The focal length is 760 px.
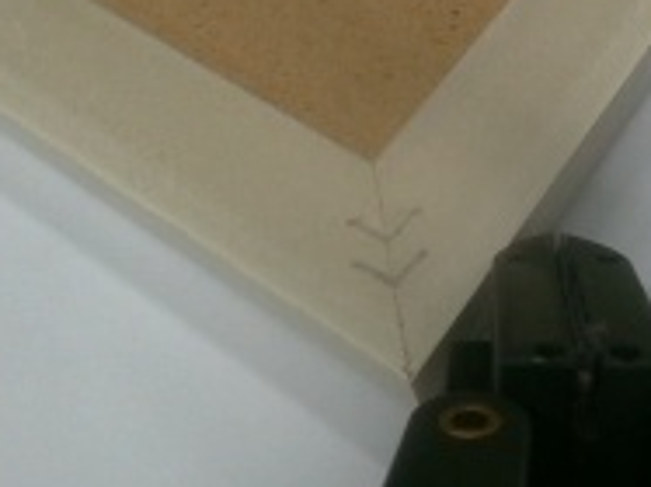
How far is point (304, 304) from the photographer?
4.37 inches

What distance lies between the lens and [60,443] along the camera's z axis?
12.9 centimetres

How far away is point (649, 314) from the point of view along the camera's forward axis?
79 millimetres

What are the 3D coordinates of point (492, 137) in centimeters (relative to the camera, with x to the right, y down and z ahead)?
(2.9, -1.8, 12.8)

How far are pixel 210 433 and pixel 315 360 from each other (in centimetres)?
1.6

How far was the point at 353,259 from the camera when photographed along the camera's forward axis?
0.382ft

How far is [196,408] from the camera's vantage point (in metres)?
0.102

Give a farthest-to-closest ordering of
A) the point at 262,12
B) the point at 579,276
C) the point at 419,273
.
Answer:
1. the point at 262,12
2. the point at 419,273
3. the point at 579,276

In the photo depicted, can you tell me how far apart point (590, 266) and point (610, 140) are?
0.130 ft

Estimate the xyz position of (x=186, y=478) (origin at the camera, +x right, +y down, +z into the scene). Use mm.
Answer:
(-17, 29, 98)

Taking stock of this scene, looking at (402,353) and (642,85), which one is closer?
(402,353)

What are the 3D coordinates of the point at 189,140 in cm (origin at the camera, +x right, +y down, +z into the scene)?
(-2.3, -1.8, 14.0)

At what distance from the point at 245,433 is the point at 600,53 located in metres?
0.091

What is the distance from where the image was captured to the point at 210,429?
3.95 inches

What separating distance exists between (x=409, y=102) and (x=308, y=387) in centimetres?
6.3

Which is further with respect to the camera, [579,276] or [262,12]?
[262,12]

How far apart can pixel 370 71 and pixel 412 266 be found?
1.97 inches

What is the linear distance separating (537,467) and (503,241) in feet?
0.144

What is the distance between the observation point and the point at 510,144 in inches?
4.95

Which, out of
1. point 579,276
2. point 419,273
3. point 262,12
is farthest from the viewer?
point 262,12

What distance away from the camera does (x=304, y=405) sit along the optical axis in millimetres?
100

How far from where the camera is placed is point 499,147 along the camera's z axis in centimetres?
12.6

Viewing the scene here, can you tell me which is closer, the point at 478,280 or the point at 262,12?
the point at 478,280
